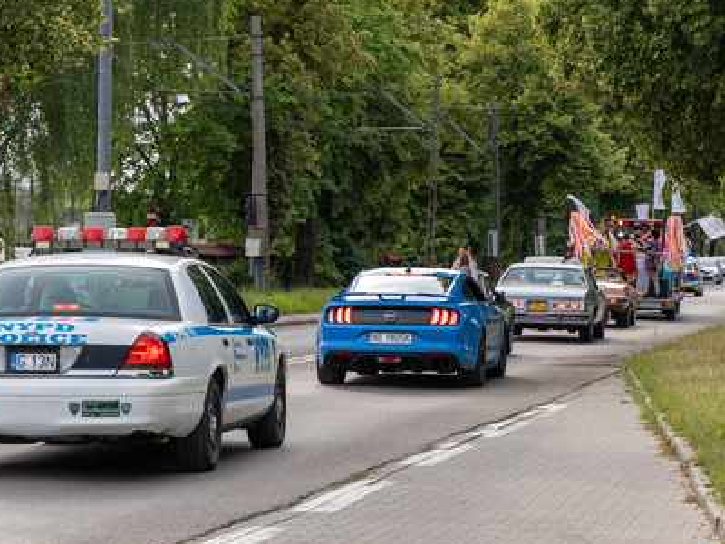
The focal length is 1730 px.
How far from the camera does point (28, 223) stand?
168 ft

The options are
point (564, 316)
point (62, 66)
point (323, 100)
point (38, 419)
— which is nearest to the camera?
point (38, 419)

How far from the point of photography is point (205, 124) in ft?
172

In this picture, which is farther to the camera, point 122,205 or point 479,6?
point 479,6

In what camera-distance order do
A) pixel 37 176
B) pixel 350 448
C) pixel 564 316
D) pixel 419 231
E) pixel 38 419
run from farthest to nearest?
pixel 419 231 > pixel 37 176 > pixel 564 316 > pixel 350 448 > pixel 38 419

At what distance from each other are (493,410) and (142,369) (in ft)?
24.7

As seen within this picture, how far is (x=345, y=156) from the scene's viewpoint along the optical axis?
60.0 m

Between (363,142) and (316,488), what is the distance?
4825 centimetres

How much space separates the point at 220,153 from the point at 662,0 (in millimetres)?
31941

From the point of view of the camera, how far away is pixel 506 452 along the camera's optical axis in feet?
46.7

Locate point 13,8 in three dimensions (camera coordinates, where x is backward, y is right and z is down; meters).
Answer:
(-24.49, -4.91, -3.71)

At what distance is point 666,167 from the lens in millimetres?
30057

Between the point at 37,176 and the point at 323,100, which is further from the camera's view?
the point at 323,100

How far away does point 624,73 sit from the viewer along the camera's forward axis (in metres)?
25.0

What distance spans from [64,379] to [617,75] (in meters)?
14.9

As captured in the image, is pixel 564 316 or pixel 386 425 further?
pixel 564 316

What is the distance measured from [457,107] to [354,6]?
25.7 ft

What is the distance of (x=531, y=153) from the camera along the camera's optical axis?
6905 centimetres

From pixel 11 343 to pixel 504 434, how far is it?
550 cm

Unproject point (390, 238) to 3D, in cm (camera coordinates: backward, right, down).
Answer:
(-6513, 106, -126)

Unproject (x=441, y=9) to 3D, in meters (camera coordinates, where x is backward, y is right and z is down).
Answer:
(-76.76, 3.51, -11.66)

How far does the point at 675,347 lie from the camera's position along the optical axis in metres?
28.8

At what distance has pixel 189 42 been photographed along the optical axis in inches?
1809
